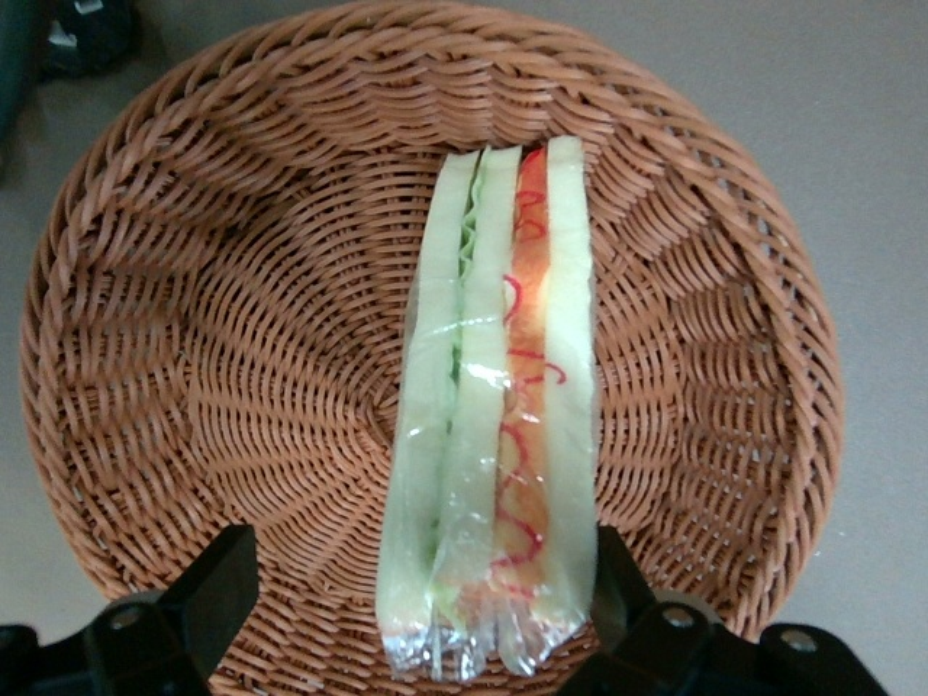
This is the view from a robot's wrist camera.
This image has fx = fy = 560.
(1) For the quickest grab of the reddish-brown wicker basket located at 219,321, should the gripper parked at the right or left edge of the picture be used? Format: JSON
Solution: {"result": "left"}
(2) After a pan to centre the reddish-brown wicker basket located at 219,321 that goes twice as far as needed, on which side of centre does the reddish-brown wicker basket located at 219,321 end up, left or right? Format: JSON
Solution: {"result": "right"}
